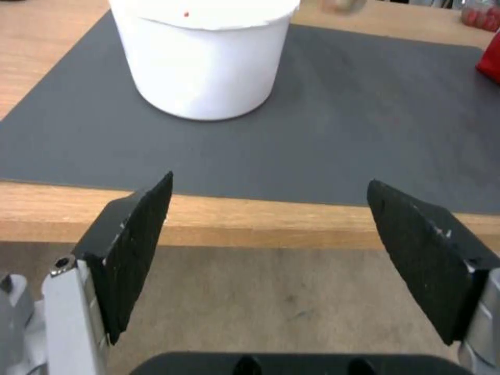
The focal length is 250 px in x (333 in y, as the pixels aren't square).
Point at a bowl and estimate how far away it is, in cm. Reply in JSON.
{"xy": [203, 63], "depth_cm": 24.0}
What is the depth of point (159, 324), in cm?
90.9
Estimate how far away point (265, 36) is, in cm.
24.9
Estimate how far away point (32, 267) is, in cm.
98.4
